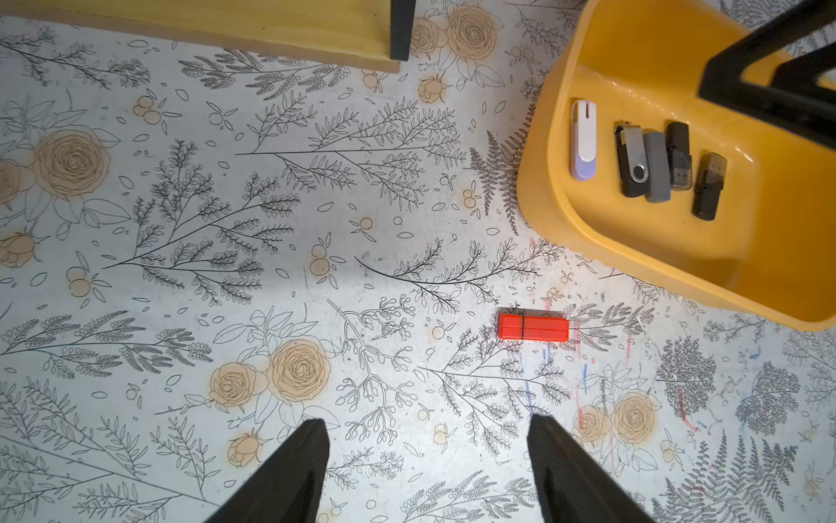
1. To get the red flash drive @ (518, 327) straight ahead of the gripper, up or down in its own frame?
down
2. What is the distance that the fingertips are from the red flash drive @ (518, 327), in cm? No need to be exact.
14
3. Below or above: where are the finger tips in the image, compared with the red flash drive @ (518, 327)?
below
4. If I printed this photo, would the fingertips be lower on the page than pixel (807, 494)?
no
